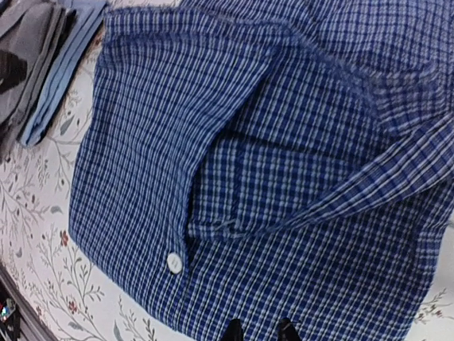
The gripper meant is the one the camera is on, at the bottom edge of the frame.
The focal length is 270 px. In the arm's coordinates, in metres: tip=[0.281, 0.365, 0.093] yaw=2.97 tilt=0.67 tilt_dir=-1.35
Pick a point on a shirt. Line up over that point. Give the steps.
Shirt: at (269, 173)
Where the gripper would land: (259, 328)
Offset right in the picture ≈ -0.006 m, after correcting for the viewing angle (in raw pixels, the point is right of the landing spot)
Offset up in the picture ≈ 0.070 m
Picture right, in the arm's axes = (cos(yaw), sin(yaw)) = (cos(2.97), sin(2.97)) = (-0.985, 0.171)
Picture up, in the arm's axes = (-sin(yaw), cos(yaw)) = (-0.171, -0.985)
Move = offset right × picture right + offset up × picture up = -0.006 × (-0.985, 0.171) + 0.070 × (-0.171, -0.985) = (-0.006, -0.070) m
Goal = tip + move = (0.281, 0.365) + (-0.006, -0.070) = (0.275, 0.295) m
Length of the move = √((-0.006)² + (-0.070)²) = 0.070 m
Lined up already (within 0.02 m)? 0.070 ≥ 0.02, so no
